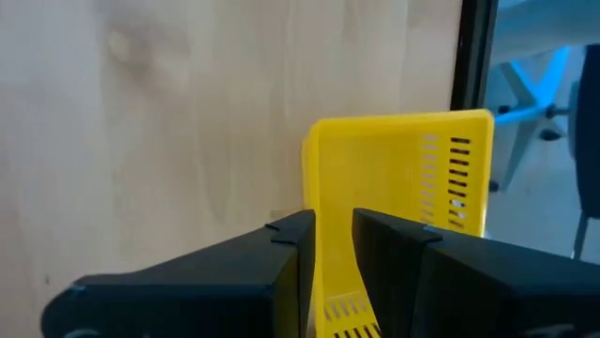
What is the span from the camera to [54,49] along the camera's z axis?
153 millimetres

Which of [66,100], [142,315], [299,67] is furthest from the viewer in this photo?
[299,67]

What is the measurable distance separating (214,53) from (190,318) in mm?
174

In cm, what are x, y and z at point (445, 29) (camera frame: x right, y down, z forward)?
(11.2, -11.1, 23.5)

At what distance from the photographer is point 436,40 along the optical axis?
0.235 meters

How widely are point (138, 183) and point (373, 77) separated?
6.86 inches

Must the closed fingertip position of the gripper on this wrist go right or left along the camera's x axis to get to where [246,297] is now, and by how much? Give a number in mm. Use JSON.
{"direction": "left", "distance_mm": 17}

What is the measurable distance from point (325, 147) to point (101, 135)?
14.0cm

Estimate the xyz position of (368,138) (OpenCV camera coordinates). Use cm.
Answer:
(5.1, -2.6, 23.1)

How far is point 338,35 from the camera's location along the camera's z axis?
20.5 centimetres

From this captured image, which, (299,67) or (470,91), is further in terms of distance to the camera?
(470,91)

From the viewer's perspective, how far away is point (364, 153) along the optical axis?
232 mm

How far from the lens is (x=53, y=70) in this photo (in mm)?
155

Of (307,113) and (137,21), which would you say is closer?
(137,21)

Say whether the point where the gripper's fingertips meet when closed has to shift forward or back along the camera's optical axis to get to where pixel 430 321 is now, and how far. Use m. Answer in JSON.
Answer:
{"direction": "back", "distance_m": 0.053}

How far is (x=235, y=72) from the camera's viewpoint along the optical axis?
0.188 meters

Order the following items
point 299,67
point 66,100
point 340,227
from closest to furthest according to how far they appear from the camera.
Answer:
point 66,100 < point 299,67 < point 340,227

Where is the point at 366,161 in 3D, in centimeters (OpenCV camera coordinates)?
(4.9, -0.8, 23.4)

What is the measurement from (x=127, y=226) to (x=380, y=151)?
18.3cm

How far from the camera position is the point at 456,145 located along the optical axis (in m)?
0.220

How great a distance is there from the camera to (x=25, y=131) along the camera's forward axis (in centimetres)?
15.6

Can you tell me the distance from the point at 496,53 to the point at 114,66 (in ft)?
0.967

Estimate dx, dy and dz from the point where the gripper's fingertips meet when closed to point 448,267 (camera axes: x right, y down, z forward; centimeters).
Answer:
(1.6, -0.2, -5.5)

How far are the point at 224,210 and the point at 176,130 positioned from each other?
0.201 ft

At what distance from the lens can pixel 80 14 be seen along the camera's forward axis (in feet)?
0.504

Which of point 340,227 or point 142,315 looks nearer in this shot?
point 142,315

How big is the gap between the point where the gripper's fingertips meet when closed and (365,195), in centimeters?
13.7
